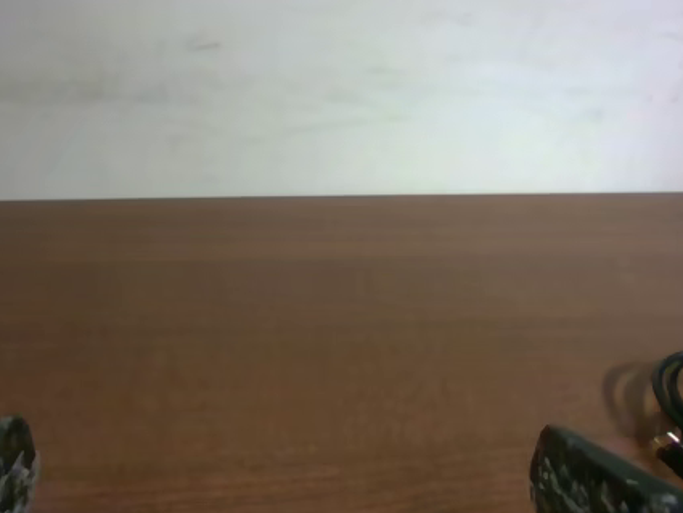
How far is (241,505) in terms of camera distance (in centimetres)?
26.7

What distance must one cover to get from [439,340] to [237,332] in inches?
6.03

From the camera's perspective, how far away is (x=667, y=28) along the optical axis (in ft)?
1.992

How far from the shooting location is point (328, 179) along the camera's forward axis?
2.068 feet

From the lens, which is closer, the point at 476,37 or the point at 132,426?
the point at 132,426

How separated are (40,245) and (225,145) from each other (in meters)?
0.225

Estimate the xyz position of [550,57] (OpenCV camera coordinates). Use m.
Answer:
(0.230, -0.221, 0.602)

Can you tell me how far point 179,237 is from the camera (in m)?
0.519

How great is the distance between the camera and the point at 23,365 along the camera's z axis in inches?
13.50

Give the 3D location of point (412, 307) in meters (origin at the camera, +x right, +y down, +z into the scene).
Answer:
(0.057, 0.042, 0.435)

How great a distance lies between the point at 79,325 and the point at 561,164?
0.574 metres

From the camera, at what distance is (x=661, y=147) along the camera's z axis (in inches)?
26.61

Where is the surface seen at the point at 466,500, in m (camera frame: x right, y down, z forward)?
(0.066, 0.130, 0.281)

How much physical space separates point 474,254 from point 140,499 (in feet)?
1.220

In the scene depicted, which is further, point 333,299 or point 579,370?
point 333,299

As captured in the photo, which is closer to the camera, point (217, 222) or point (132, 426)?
point (132, 426)

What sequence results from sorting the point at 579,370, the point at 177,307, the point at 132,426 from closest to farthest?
the point at 132,426 < the point at 579,370 < the point at 177,307

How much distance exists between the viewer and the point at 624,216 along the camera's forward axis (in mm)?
623

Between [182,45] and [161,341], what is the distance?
32.7cm

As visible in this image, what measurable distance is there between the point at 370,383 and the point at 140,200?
1.251 feet

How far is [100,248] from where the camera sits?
490 millimetres

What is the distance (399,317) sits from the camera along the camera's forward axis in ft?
1.385

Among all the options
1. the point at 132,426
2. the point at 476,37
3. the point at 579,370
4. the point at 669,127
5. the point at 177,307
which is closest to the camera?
the point at 132,426
